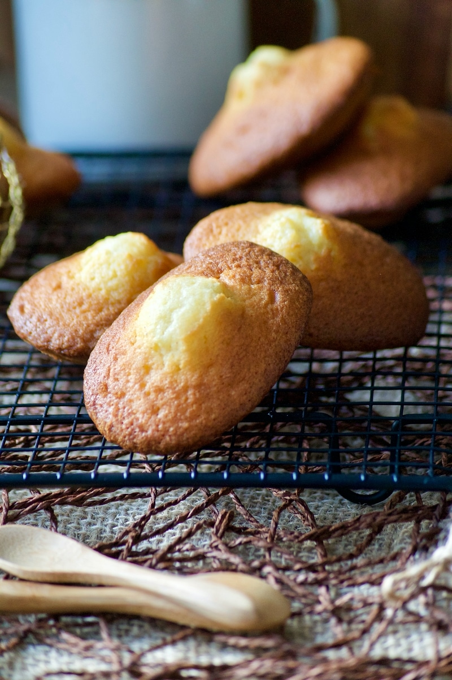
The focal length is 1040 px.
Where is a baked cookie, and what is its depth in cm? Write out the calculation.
Location: (334, 274)
Edge pixels: (216, 211), (424, 327)
Apparent size = √((424 − 216)² + (327 − 211)²) = 238 px
Physical size ≈ 7.0 cm
Distance from the camera = focal length × physical size / apparent size = 1040 × 7.0 / 238 = 30.6 cm
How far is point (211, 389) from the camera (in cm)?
25.9
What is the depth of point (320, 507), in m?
0.278
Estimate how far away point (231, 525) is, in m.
0.266
